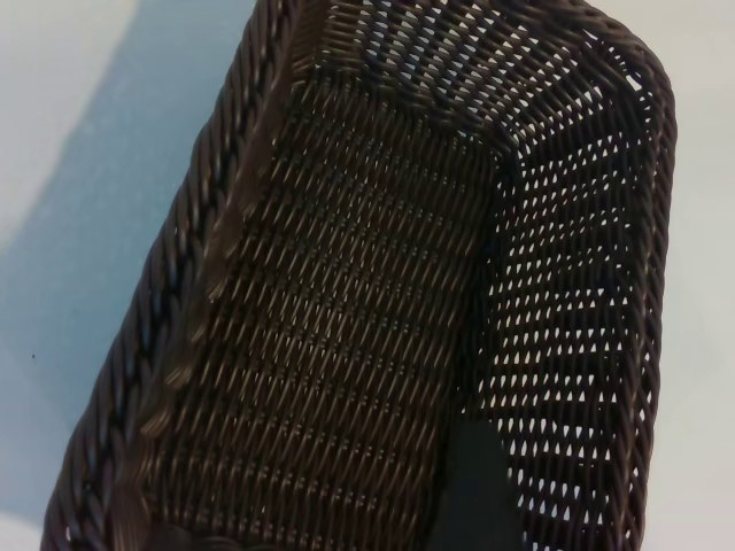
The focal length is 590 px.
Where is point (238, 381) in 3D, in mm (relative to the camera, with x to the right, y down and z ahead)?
(-60, 53, 261)

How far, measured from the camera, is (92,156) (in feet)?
0.85

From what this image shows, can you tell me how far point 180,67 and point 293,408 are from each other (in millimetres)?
171

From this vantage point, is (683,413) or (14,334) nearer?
(14,334)

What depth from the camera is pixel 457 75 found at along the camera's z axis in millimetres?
309

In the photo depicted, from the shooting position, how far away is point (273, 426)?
0.26 m

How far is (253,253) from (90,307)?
0.07 meters

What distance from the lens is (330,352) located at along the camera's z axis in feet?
0.92

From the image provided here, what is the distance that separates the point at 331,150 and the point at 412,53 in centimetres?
6.4

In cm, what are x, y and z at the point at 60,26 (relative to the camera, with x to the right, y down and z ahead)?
(-14.2, -10.6, 27.1)

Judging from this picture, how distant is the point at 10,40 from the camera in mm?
260

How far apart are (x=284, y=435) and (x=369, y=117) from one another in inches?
6.51

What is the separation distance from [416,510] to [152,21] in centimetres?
26.7

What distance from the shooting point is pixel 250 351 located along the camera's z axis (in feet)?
0.87

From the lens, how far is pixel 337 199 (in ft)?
0.98

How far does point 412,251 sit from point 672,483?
0.699ft

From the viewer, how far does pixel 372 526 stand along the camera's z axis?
0.27 metres

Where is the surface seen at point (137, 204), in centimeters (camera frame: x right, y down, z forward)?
(-10.6, -2.5, 26.5)

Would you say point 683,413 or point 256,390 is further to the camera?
point 683,413

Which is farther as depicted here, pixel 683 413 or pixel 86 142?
pixel 683 413

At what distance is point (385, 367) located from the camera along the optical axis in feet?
0.95
